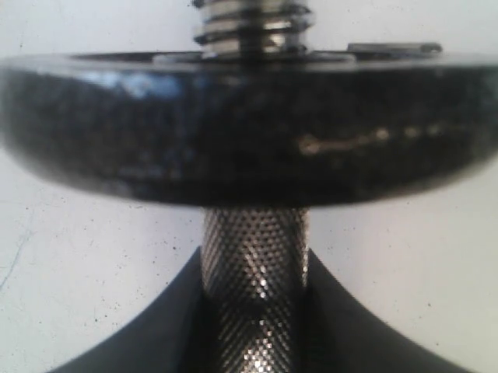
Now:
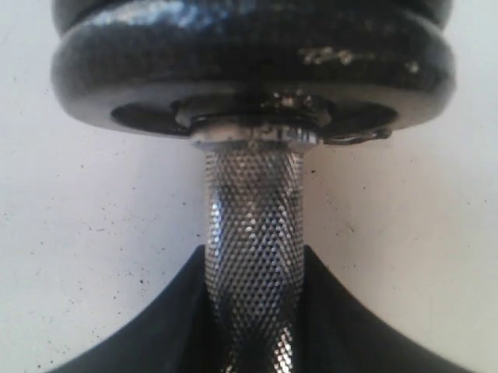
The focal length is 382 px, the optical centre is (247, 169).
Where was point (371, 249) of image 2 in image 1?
[368, 214]
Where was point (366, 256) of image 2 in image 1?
[364, 220]
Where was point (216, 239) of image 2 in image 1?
moved
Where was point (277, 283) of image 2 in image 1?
moved
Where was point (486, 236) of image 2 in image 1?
[471, 197]
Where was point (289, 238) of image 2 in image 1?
moved
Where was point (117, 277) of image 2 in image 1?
[154, 245]
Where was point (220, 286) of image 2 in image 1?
moved
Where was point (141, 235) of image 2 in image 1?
[171, 210]
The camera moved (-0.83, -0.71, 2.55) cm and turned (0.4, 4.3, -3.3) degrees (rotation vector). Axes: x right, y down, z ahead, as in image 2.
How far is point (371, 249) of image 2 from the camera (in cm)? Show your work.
In image 1: (368, 214)
Lens distortion: small
With the camera's turn undone = (368, 214) rotated by (-0.4, -4.3, 3.3) degrees = (334, 222)
Disparity in x = 334 − 371 = -37 px
Pixels from centre = 334 − 247 = 87 px
Depth = (focal length × move right − pixels from centre × move ahead) ÷ disparity = (382 × (-0.83) − 87 × 2.55) ÷ (-37) = (-317.06 − 221.85) ÷ (-37) = -538.91 ÷ (-37) = 14.6 cm
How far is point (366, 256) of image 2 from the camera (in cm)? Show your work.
In image 1: (364, 220)
Lens distortion: small
With the camera's turn undone = (364, 220) rotated by (-0.4, -4.3, 3.3) degrees = (330, 227)
Disparity in x = 330 − 366 = -36 px
Pixels from centre = 330 − 247 = 83 px
Depth = (focal length × move right − pixels from centre × move ahead) ÷ disparity = (382 × (-0.83) − 83 × 2.55) ÷ (-36) = (-317.06 − 211.65) ÷ (-36) = -528.71 ÷ (-36) = 14.7 cm
